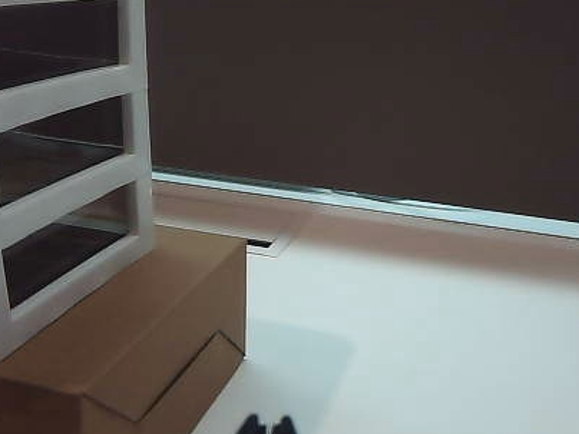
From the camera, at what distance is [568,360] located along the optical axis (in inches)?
17.84

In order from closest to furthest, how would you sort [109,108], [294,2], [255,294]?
1. [109,108]
2. [255,294]
3. [294,2]

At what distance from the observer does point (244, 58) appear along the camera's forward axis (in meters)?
0.665

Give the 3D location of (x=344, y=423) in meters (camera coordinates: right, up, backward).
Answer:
(0.033, -0.122, -0.390)

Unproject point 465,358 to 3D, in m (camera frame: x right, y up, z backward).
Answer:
(0.123, -0.099, -0.453)

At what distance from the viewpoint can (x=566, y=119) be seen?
0.586 m

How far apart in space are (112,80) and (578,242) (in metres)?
0.502

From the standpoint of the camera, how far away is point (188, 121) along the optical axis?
28.18 inches

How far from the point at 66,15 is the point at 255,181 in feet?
1.458

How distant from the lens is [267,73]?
665 mm

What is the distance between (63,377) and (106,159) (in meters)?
0.117

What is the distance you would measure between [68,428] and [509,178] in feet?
1.575

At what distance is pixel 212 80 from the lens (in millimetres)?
687

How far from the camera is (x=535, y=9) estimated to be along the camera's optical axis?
558 mm

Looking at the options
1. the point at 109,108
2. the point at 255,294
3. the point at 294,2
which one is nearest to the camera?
the point at 109,108

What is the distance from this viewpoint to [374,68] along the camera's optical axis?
627 millimetres

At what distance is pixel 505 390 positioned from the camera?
42.1cm

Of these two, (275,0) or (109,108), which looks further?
(275,0)

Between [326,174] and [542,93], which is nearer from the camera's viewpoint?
[542,93]

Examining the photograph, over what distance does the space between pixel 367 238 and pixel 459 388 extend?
23.7cm

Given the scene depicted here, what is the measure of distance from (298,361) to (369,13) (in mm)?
339

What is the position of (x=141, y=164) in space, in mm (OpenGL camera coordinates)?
(-82, 30, -368)

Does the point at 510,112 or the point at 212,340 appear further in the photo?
the point at 510,112
